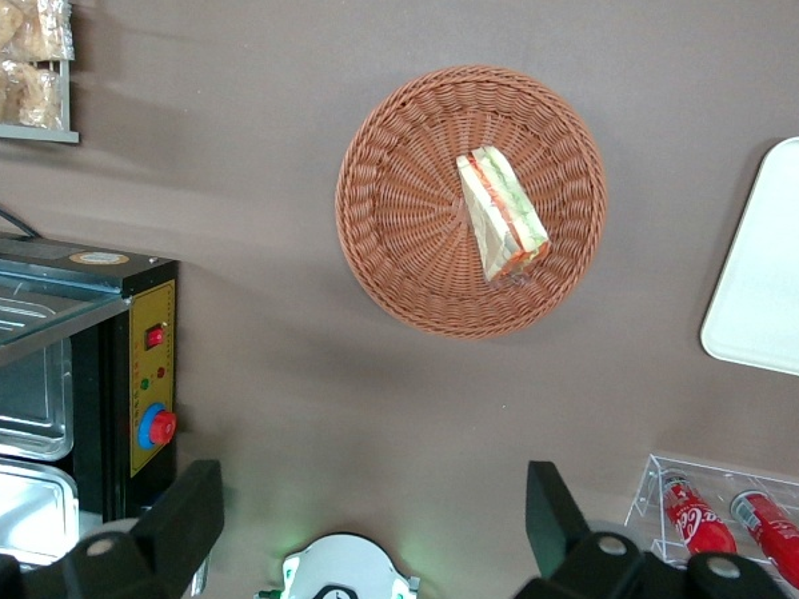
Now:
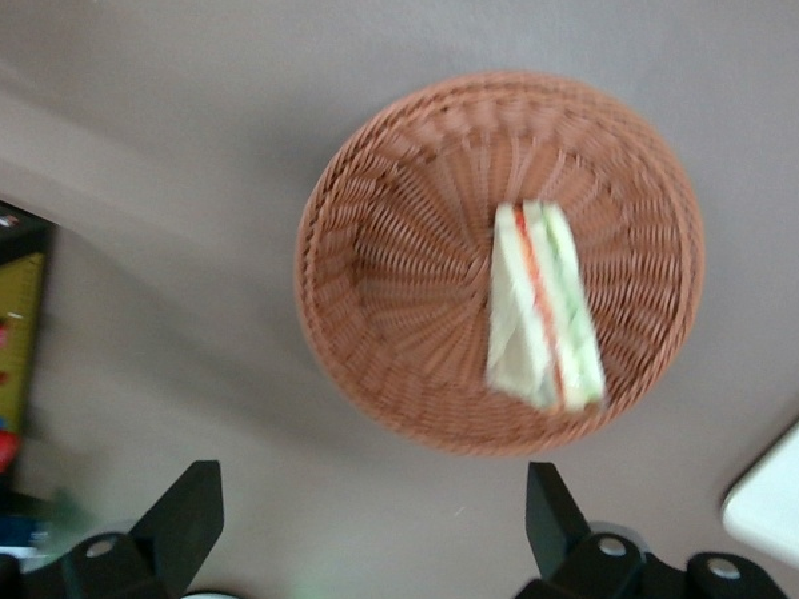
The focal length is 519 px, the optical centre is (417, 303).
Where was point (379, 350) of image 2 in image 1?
[409, 282]
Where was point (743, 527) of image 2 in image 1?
[726, 352]
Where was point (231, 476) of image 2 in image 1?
[329, 424]
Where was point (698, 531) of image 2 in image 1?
[692, 366]
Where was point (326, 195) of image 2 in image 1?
[346, 178]
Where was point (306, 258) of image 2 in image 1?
[344, 222]
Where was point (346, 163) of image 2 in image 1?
[353, 155]
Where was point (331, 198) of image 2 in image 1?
[350, 180]
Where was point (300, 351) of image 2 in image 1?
[356, 305]
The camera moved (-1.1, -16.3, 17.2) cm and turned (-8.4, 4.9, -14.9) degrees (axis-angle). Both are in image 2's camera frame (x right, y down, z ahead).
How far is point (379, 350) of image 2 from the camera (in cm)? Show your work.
Same point in image 1: (409, 282)
Lens distortion: small
Corrected for the turn = (409, 282) rotated by (8.4, -4.9, 14.9) degrees = (380, 198)
Shift in y = 198 - 350 = -152 px
Pixels from centre = 198 - 303 = -105 px
Depth = (focal length * move down - pixels from centre * move ahead) / shift = (519 * (-16.3) - (-105) * 17.2) / (-152) = (-8459.7 - (-1806)) / (-152) = -6653.7 / (-152) = 43.8 cm
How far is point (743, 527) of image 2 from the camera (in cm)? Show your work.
Same point in image 1: (726, 352)
Lens distortion: small
Corrected for the turn = (726, 352) rotated by (8.4, -4.9, 14.9) degrees = (654, 344)
Shift in y = 344 - 527 = -183 px
Pixels from centre = 344 - 303 = 41 px
Depth = (focal length * move down - pixels from centre * move ahead) / shift = (519 * (-16.3) - 41 * 17.2) / (-183) = (-8459.7 - 705.2) / (-183) = -9164.9 / (-183) = 50.1 cm
